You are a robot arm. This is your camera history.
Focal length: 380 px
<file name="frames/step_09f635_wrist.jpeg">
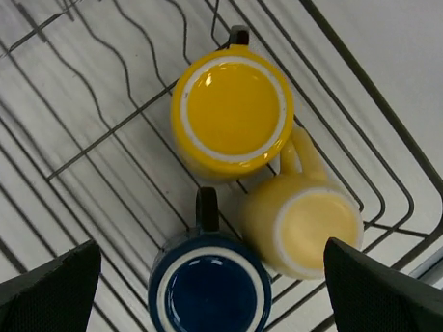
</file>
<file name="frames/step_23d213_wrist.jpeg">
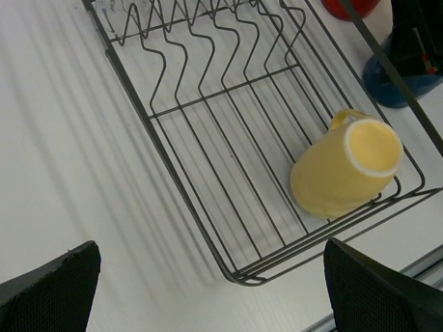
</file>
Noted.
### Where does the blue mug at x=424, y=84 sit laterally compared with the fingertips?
10.2 inches to the right

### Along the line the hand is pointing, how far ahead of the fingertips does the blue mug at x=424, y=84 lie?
approximately 12.5 inches

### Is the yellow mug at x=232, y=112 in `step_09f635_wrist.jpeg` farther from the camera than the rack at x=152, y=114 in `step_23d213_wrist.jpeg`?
no

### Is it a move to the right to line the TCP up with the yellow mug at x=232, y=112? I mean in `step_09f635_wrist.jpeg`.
yes

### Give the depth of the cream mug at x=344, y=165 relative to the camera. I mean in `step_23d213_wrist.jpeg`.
approximately 12.8 inches

